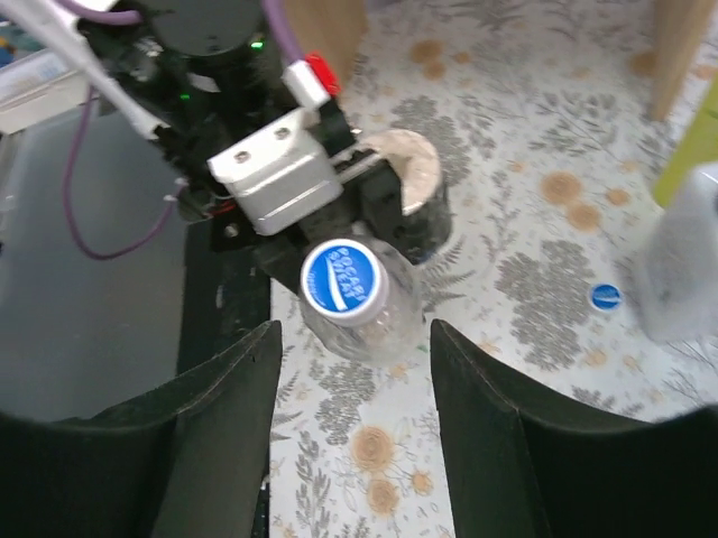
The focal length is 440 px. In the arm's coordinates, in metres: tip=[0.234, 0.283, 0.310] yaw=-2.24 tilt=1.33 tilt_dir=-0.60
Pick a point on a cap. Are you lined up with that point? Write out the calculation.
Cap: at (344, 279)
Where the gripper would land if lowered straight down: (456, 427)
Error right in the picture ~ -0.003 m
Error up in the picture ~ 0.018 m
Picture right, in the arm's axes = (cos(yaw), sin(yaw)) = (cos(-2.24), sin(-2.24)) = (-0.620, -0.784)
Picture up, in the arm's axes = (-sin(yaw), cos(yaw)) = (0.784, -0.620)
Move = error right * picture right + error up * picture up = -0.003 * (-0.620, -0.784) + 0.018 * (0.784, -0.620) = (0.016, -0.009) m
Target = tip + move = (0.234, 0.283) + (0.016, -0.009) = (0.250, 0.274) m
Distance to move = sqrt(0.016**2 + (-0.009)**2) = 0.018 m
Lined up (within 0.02 m)? 0.018 < 0.02, so yes
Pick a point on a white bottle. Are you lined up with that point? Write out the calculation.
White bottle: at (677, 269)
Where the gripper would land if lowered straight down: (456, 427)
Error right in the picture ~ 0.172 m
Error up in the picture ~ 0.086 m
Picture right, in the arm's axes = (cos(yaw), sin(yaw)) = (cos(-2.24), sin(-2.24)) = (-0.620, -0.784)
Picture up, in the arm's axes = (-sin(yaw), cos(yaw)) = (0.784, -0.620)
Move = error right * picture right + error up * picture up = 0.172 * (-0.620, -0.784) + 0.086 * (0.784, -0.620) = (-0.039, -0.188) m
Target = tip + move = (0.234, 0.283) + (-0.039, -0.188) = (0.195, 0.095) m
Distance to move = sqrt((-0.039)**2 + (-0.188)**2) = 0.192 m
Lined up (within 0.02 m)? 0.192 >= 0.02, so no
